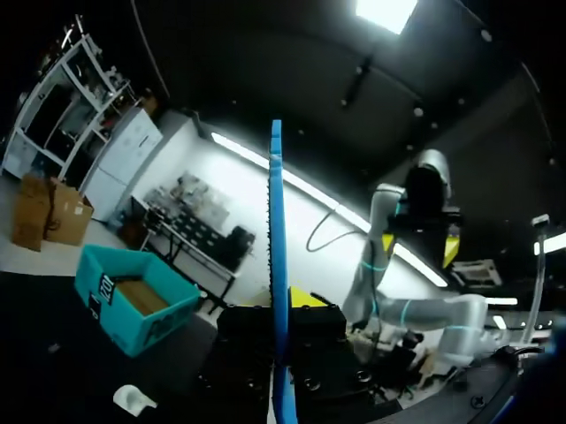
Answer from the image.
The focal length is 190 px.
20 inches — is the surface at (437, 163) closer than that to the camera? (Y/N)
Y.
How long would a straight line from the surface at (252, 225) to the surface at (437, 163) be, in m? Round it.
2.99 meters.
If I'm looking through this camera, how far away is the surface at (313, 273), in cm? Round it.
307 centimeters.
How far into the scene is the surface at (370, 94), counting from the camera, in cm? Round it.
166 centimeters.
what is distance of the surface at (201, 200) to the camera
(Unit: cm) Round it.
315 centimeters.
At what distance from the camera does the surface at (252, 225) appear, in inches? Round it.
124 inches.
